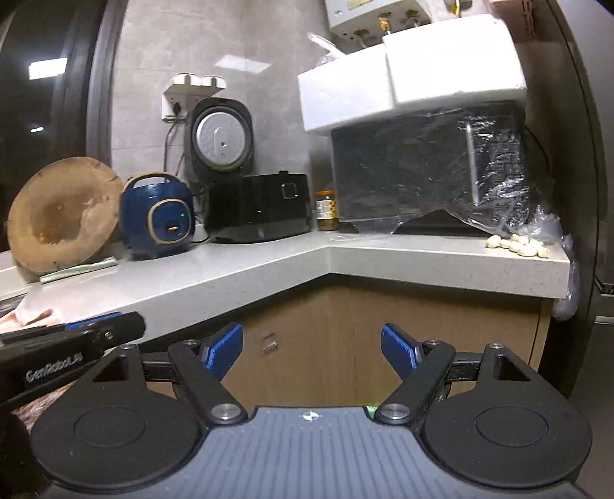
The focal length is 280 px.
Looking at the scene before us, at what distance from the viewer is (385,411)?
0.176ft

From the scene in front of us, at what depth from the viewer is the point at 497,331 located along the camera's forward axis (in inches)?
14.16

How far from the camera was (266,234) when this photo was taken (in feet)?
2.300

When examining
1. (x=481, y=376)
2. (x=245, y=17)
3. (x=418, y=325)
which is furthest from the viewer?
(x=245, y=17)

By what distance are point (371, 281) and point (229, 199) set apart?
426mm

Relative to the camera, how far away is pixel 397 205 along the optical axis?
598 millimetres

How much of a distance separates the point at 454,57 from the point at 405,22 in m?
0.598

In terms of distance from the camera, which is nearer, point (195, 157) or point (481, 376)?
point (481, 376)

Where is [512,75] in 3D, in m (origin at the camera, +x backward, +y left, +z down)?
(-0.318, -0.353, -0.313)

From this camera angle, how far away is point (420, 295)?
448 millimetres

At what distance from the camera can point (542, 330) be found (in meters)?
0.304

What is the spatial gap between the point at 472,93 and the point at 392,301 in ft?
1.359

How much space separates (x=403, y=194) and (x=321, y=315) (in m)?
0.311

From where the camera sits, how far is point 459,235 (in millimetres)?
519

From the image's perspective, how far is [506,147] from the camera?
40.9 cm

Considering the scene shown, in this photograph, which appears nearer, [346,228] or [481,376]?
[481,376]

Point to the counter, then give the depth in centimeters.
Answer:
(246, 269), 40.9 centimeters

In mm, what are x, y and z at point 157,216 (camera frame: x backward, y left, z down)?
(-594, 365, -90)
